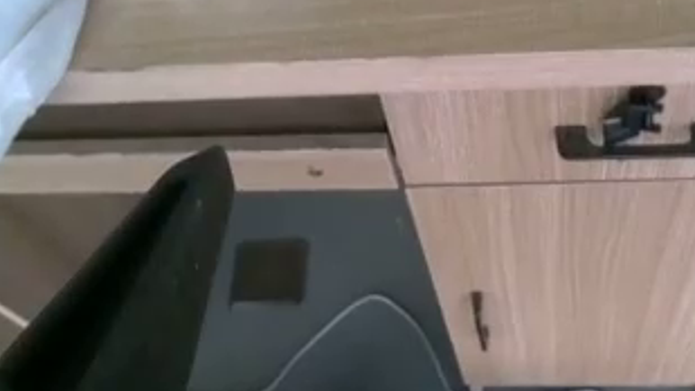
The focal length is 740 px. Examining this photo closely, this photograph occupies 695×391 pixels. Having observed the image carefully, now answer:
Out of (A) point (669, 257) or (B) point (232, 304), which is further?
(B) point (232, 304)

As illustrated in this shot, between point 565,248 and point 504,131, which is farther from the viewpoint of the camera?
point 565,248

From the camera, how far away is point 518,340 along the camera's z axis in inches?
31.66

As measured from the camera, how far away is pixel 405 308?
3.604 ft

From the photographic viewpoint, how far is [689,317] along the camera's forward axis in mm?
707

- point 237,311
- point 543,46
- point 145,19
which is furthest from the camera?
point 237,311

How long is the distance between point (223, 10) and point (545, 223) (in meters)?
0.291

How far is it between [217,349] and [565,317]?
0.589 m

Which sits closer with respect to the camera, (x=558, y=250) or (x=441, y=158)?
(x=441, y=158)

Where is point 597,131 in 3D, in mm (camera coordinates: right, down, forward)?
(162, -42, 460)

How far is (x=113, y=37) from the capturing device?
0.469m

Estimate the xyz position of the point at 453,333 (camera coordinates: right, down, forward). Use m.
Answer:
(0.118, 0.152, 0.800)

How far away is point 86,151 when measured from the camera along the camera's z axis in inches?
22.19

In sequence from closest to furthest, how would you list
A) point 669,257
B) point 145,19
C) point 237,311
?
point 145,19
point 669,257
point 237,311

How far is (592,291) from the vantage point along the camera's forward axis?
0.675 metres

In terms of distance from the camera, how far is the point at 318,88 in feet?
1.450

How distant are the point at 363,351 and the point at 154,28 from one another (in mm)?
709

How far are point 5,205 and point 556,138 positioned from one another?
2.198 ft

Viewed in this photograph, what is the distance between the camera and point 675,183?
1.660 ft

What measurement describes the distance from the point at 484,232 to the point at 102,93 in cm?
30.2

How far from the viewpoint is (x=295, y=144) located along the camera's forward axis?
20.67 inches

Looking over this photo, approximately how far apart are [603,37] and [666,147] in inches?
3.91

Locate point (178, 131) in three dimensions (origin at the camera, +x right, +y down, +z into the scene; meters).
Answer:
(-0.117, -0.046, 0.551)
